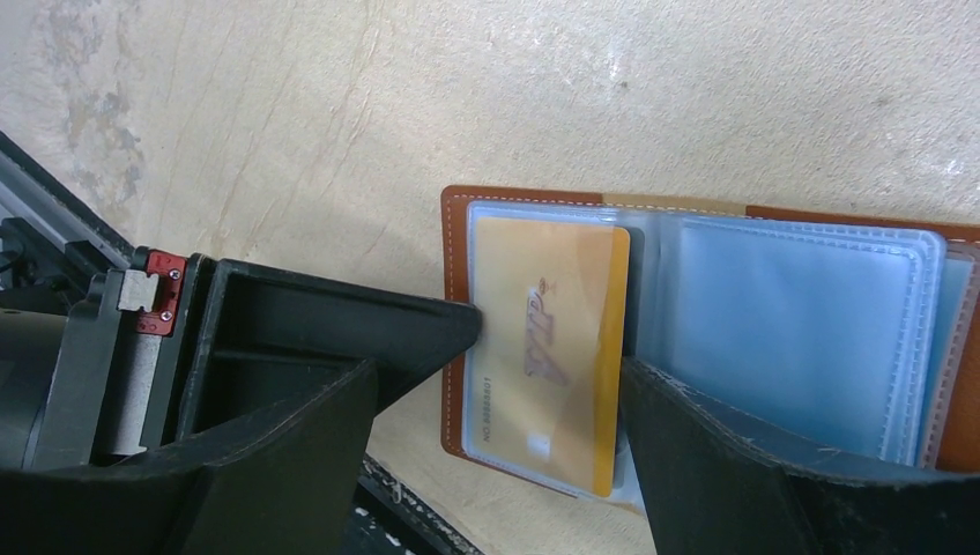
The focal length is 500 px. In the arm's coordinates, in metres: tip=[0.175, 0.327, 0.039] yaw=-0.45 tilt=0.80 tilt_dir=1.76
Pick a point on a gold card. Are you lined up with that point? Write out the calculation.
Gold card: at (549, 266)
Where the gripper would land if lowered vertically: (523, 355)
Offset right in the picture ≈ 0.009 m
Offset up in the picture ≈ 0.030 m
Picture right, in the arm's axes = (cos(yaw), sin(yaw)) = (cos(-0.45), sin(-0.45)) = (0.900, -0.435)
Picture up, in the arm's axes = (-sin(yaw), cos(yaw)) = (0.435, 0.900)
Move = offset right × picture right + offset up × picture up = 0.009 × (0.900, -0.435) + 0.030 × (0.435, 0.900) = (0.021, 0.023) m
New position = tip + move = (0.175, 0.327) + (0.021, 0.023) = (0.196, 0.350) m
Length of the move = √(0.021² + 0.023²) = 0.031 m
Lined up (within 0.02 m)? 0.031 ≥ 0.02, so no
